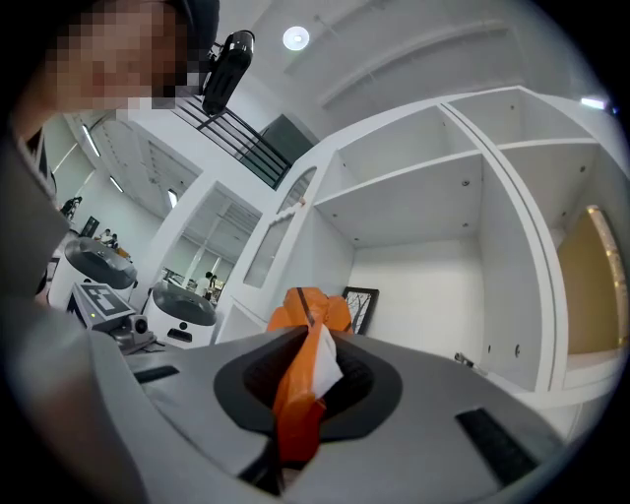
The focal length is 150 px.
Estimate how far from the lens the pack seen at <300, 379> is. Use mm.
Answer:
77
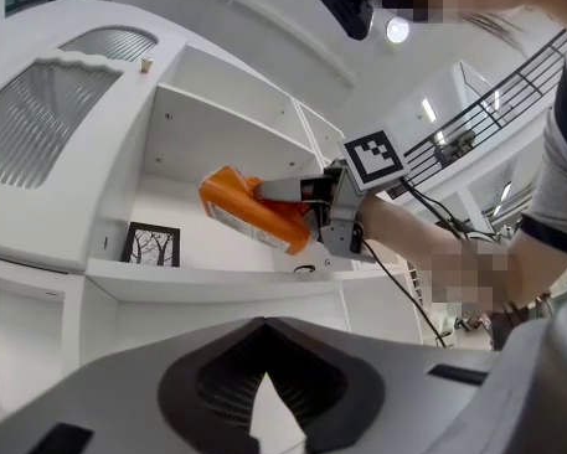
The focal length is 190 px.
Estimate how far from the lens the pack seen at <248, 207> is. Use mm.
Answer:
230
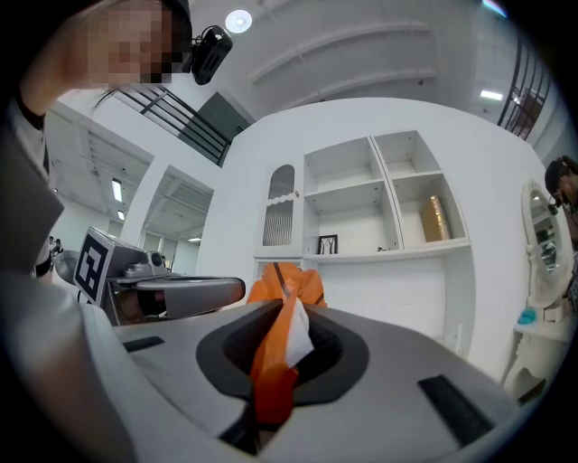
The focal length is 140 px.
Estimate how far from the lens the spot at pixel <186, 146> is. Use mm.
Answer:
1422
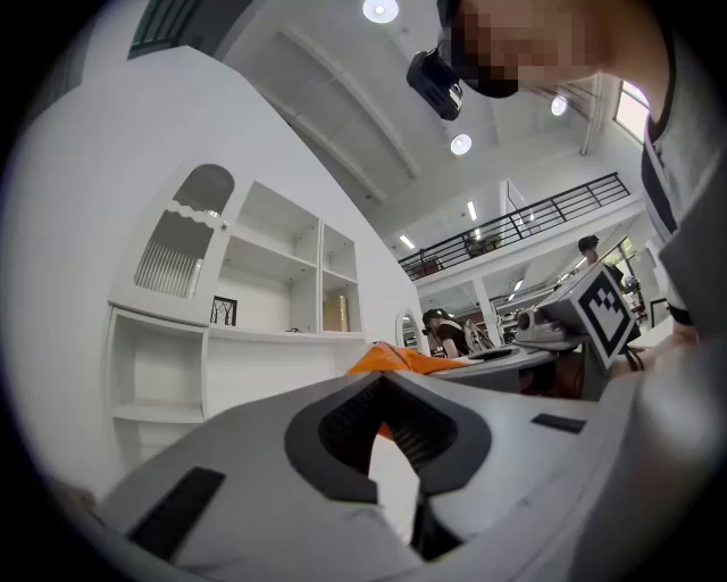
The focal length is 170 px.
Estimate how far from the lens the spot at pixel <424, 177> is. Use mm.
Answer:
2876
